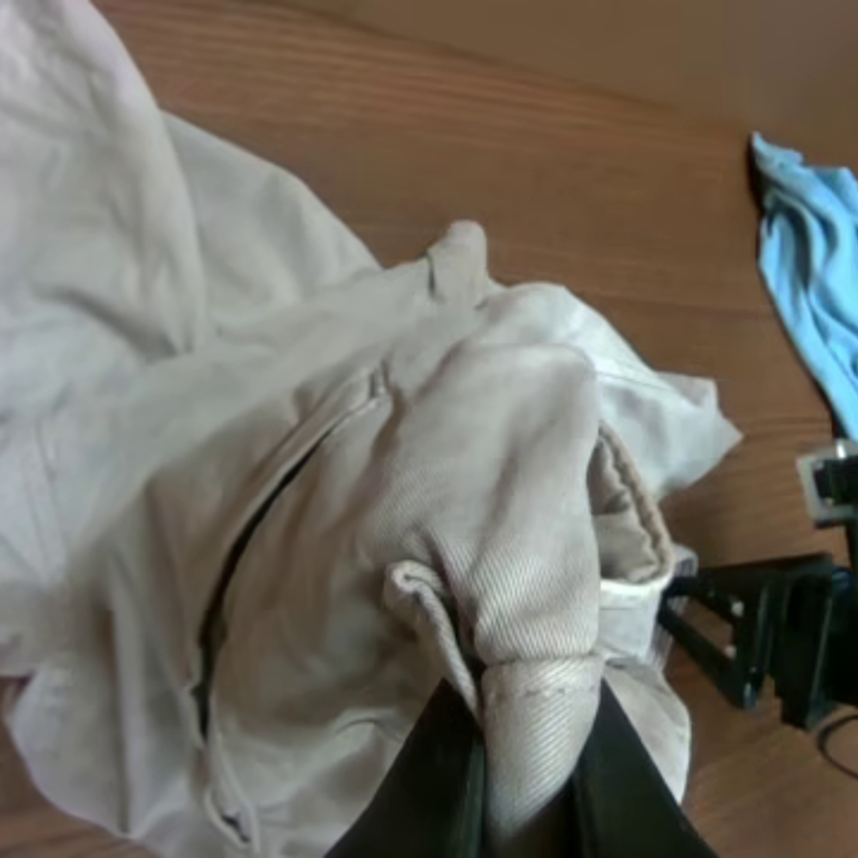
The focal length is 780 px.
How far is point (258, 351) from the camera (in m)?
0.350
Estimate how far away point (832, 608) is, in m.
0.344
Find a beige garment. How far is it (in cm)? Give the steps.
Pixel: (106, 361)
Endpoints: (28, 766), (340, 222)
Apparent size = sqrt((340 - 28)**2 + (766 - 222)**2) = 627 px
Real size ~ 26.6 cm
Distance from the camera = focal length * real size / apparent size = 780 * 26.6 / 627 = 33.1 cm
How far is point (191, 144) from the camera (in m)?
0.365
